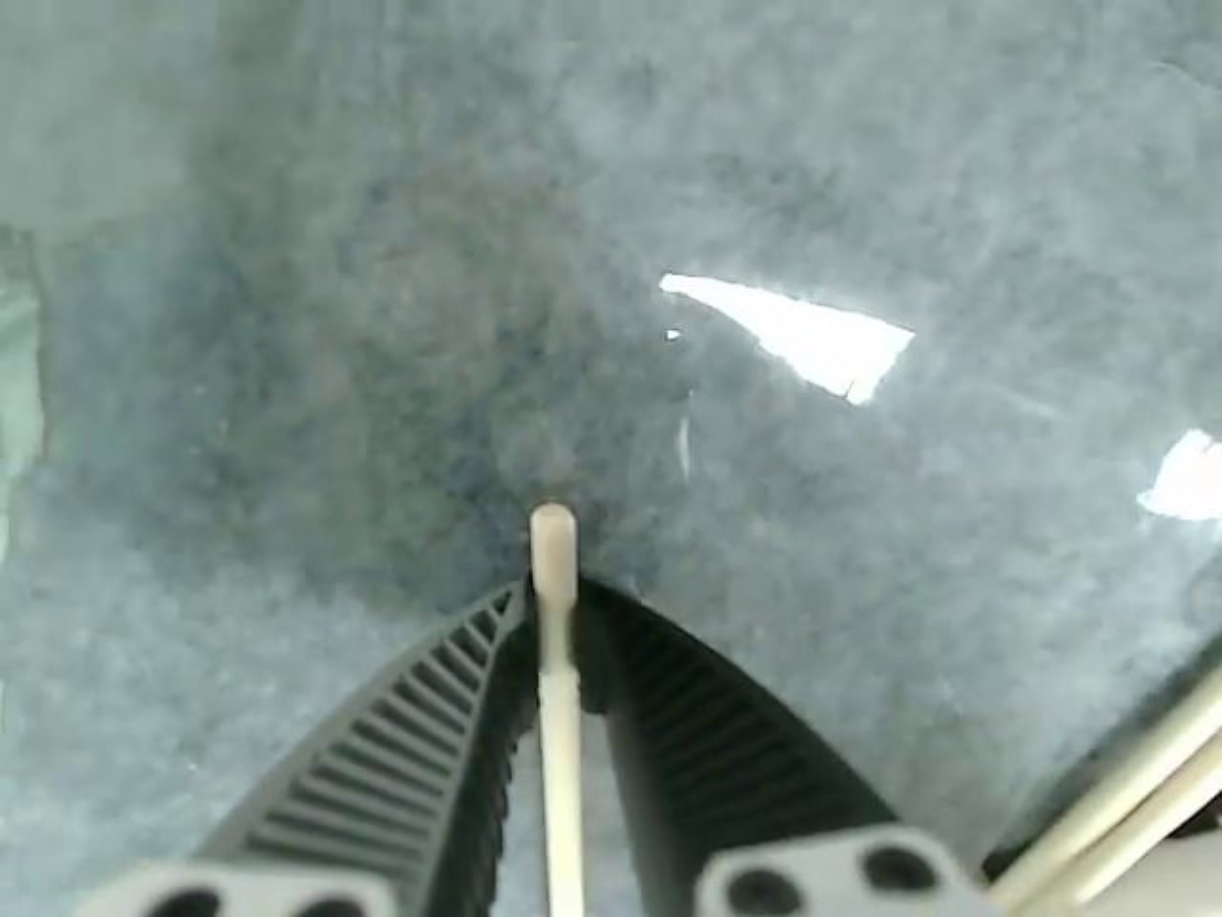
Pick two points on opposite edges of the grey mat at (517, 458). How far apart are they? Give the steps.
Actual span ≈ 14.3 cm
Edges: (42, 458), (1161, 458)
Span in the image = 1161 - 42 = 1119 px
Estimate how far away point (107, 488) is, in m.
0.10
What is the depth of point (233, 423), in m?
0.10
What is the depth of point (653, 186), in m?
0.09
